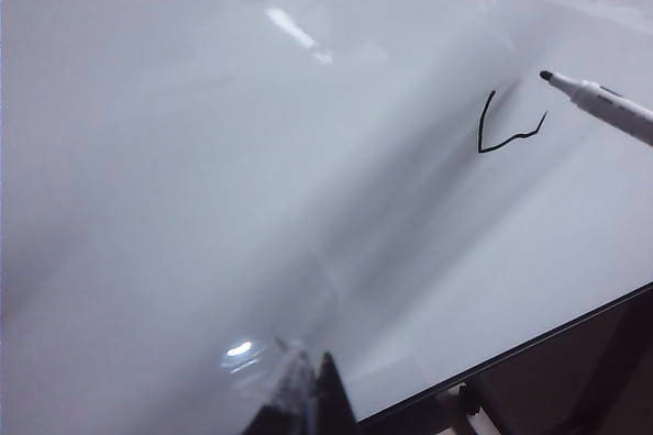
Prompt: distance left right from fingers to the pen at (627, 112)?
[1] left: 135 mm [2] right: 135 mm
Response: [2] right: 135 mm

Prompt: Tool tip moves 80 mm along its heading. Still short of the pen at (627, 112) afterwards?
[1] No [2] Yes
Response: [2] Yes

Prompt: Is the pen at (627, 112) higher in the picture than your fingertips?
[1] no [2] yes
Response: [2] yes

